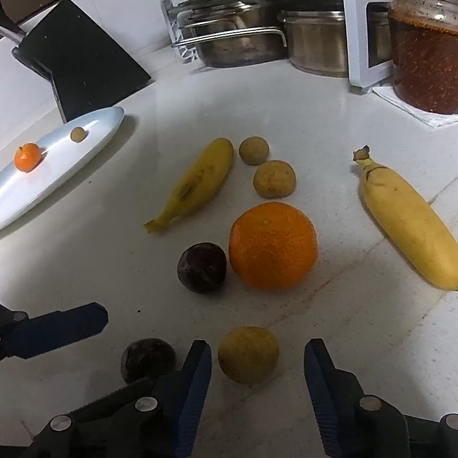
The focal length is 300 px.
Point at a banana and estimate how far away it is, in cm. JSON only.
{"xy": [400, 210], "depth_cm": 14.7}
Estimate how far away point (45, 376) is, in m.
0.152
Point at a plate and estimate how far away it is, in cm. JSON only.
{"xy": [13, 191], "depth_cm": 32.1}
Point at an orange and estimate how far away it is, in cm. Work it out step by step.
Position in the image: (272, 241)
Edge pixels: (228, 246), (317, 246)
Span in the image = 317 - 228 = 89 px
Actual span: about 4.4 cm
Depth = focal length * actual span / span in the image = 300 * 4.4 / 89 = 14.8 cm
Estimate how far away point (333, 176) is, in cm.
20.5
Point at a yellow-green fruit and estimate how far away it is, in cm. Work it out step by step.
Position in the image: (248, 351)
Edge pixels: (218, 355), (278, 355)
Span in the image = 278 - 218 = 60 px
Actual span: about 2.6 cm
Depth = focal length * actual span / span in the image = 300 * 2.6 / 60 = 13.0 cm
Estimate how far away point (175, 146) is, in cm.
27.1
